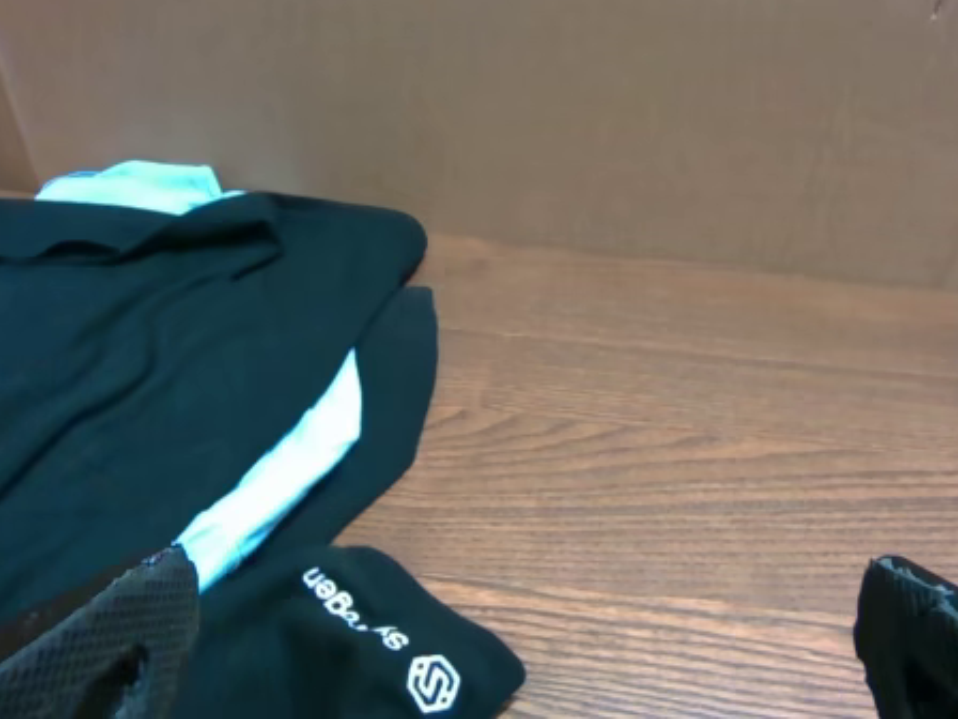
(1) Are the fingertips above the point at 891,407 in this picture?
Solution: no
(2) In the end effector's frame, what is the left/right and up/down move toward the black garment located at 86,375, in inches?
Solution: left by 9.4 inches, then down by 4.3 inches
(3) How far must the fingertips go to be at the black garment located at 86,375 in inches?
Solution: 14.3 inches
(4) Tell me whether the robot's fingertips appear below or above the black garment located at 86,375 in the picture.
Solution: below
